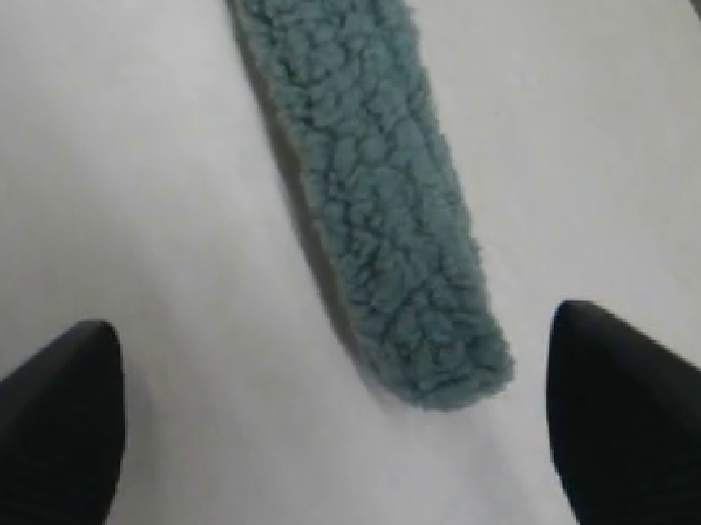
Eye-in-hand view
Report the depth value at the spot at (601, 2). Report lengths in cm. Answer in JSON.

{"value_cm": 18.8}

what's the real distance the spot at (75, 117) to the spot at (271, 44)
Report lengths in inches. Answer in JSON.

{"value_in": 1.7}

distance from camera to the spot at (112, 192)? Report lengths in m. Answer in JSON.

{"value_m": 0.165}

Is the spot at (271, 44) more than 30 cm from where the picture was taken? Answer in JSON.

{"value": false}

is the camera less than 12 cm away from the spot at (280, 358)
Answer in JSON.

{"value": false}

